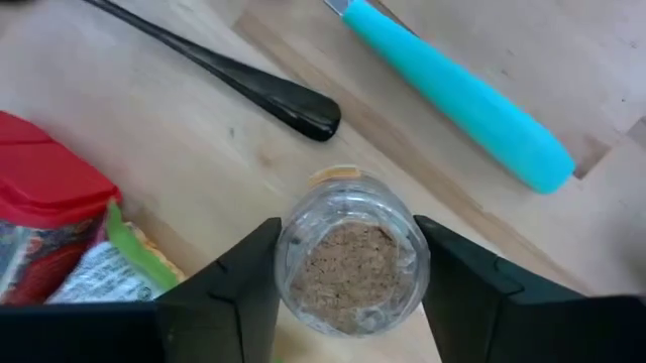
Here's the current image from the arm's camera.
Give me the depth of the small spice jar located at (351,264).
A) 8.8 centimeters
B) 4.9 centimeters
A

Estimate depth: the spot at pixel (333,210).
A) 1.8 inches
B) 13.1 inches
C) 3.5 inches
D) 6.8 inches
C

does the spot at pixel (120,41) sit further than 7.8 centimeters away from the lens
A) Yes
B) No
A

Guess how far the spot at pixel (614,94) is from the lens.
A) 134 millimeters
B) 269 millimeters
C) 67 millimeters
A

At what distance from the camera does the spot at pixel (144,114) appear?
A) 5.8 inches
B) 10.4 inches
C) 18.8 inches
A

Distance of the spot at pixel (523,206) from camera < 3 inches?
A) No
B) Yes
A

